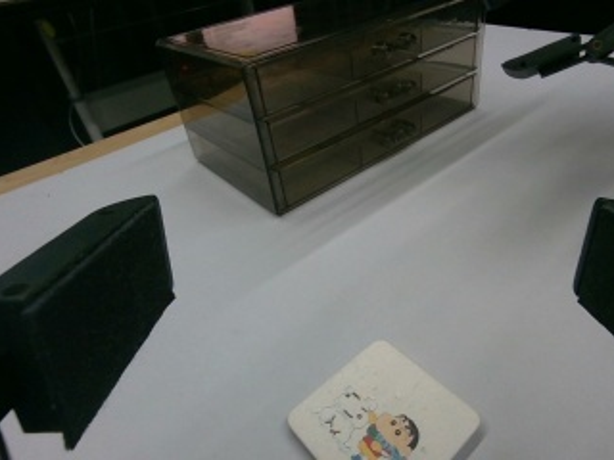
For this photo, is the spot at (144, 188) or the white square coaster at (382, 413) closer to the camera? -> white square coaster at (382, 413)
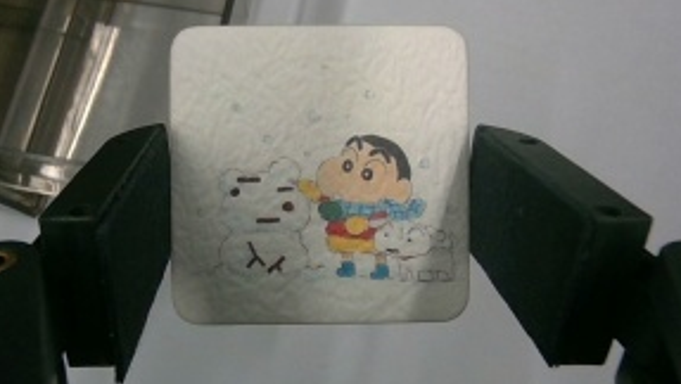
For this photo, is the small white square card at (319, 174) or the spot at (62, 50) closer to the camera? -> small white square card at (319, 174)
